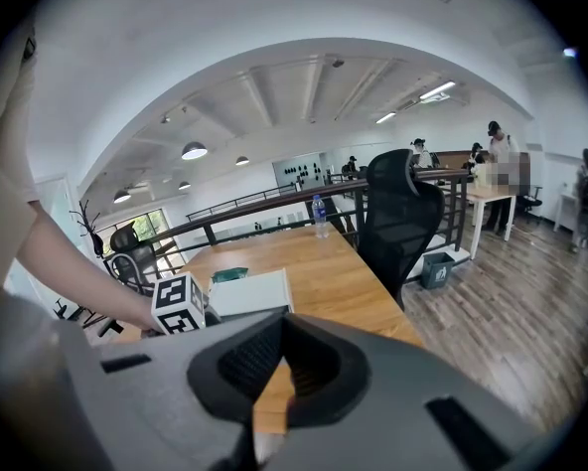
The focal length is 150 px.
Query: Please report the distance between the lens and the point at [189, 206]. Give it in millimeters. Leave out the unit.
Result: 6150
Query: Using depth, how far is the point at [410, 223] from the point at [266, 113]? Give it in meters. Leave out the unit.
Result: 5.39
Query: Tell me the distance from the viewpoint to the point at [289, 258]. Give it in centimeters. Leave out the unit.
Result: 67
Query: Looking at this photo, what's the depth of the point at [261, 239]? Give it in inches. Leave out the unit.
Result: 38
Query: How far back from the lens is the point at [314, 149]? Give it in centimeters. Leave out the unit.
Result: 564
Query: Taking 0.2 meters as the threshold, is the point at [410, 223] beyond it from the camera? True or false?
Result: true
